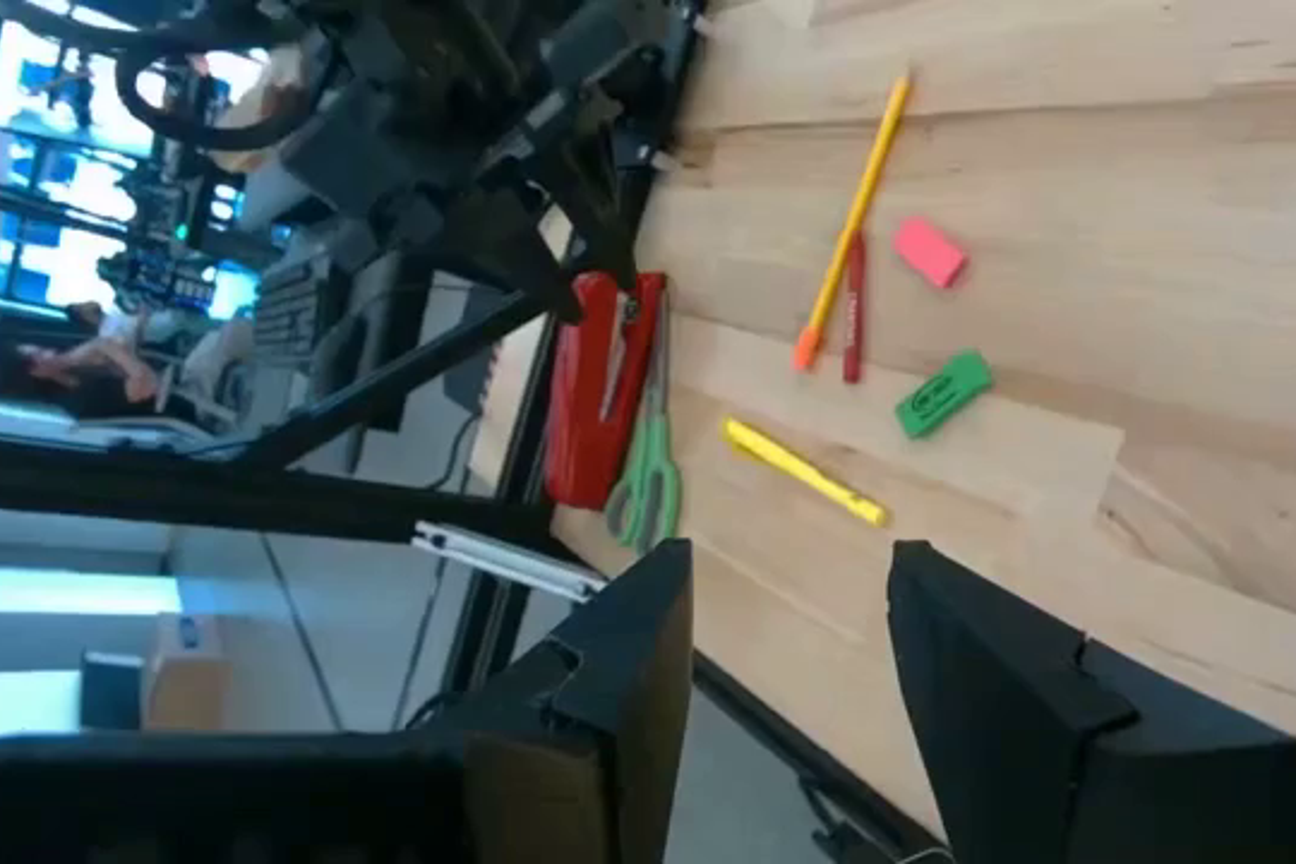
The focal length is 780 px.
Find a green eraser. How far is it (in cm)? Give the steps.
Location: (963, 380)
Edge pixels: (902, 425), (985, 362)
Apparent size = sqrt((985 - 902)^2 + (425 - 362)^2) = 104 px
Physical size: about 4.9 cm
Distance from the camera = focal length * physical size / apparent size = 780 * 4.9 / 104 = 36.8 cm
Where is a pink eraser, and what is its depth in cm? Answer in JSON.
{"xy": [920, 243], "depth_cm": 40.4}
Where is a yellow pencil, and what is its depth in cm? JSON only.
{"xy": [810, 344], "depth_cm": 44.8}
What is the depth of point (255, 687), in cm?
451.9
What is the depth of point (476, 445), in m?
0.766
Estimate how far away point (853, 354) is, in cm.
42.6
